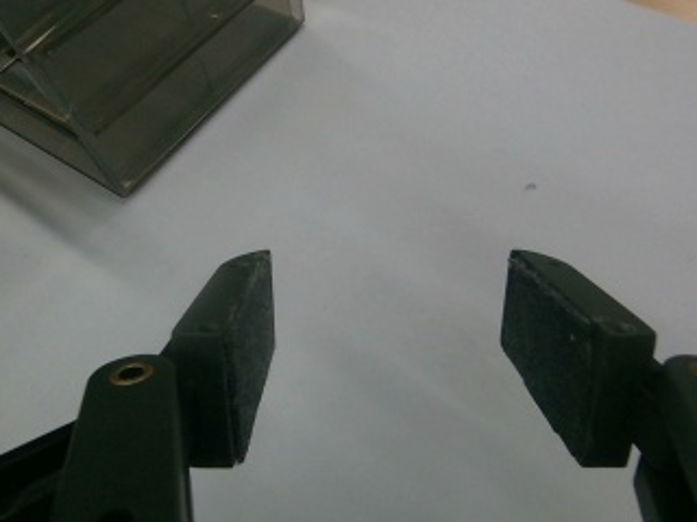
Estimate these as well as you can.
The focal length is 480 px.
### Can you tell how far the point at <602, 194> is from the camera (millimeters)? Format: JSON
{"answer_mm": 194}

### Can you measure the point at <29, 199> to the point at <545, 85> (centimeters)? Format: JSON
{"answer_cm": 23.9}

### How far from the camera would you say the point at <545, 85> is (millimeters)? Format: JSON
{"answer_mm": 224}

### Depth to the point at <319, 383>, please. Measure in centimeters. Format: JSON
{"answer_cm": 16.2}

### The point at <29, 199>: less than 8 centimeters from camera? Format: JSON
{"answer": false}

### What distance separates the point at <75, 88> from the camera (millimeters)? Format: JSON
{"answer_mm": 157}

